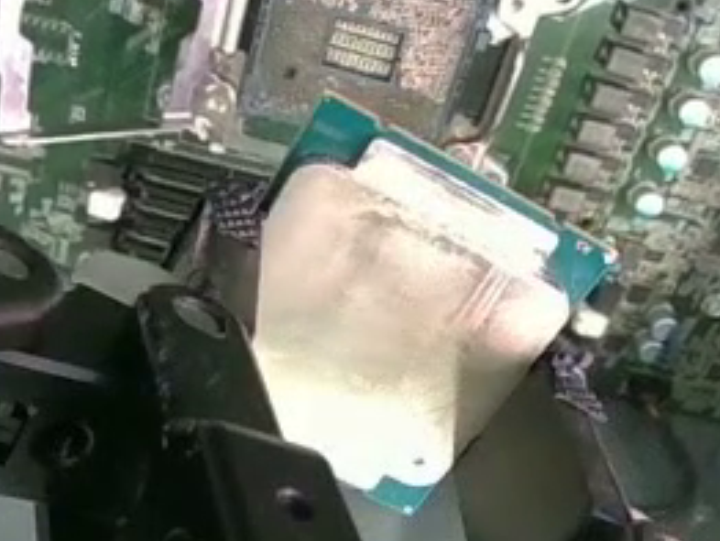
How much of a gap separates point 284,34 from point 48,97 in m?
0.070

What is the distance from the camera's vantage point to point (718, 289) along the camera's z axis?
34.4 cm

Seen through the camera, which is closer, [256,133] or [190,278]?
[190,278]

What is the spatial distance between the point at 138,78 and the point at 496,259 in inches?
7.46

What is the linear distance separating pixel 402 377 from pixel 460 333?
0.034ft

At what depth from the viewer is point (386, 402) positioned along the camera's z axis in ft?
0.501

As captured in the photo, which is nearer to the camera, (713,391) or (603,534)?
(603,534)

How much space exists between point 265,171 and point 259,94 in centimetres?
2.5

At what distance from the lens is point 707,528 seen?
1.036ft

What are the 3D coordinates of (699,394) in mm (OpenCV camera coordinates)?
(112, 41, 364)

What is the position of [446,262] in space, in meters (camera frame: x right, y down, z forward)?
(0.011, -0.001, 0.143)

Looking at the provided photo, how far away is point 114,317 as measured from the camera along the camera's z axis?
0.116 metres

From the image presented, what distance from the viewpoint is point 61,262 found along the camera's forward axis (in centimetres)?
33.5

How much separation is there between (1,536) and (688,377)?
0.227 meters

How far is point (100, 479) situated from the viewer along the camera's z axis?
105 mm

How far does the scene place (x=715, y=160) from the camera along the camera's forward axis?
0.322m

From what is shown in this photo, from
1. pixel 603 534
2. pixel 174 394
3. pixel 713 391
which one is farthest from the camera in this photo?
pixel 713 391

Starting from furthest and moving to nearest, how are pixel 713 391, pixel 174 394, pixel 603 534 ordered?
pixel 713 391
pixel 603 534
pixel 174 394

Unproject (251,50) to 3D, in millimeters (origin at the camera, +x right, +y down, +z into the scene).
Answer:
(-29, -58, 300)

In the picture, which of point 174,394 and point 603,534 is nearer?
point 174,394

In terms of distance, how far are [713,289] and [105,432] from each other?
0.897 ft

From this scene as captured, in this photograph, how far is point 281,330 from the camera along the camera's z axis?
5.79 inches

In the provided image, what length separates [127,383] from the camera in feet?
0.350
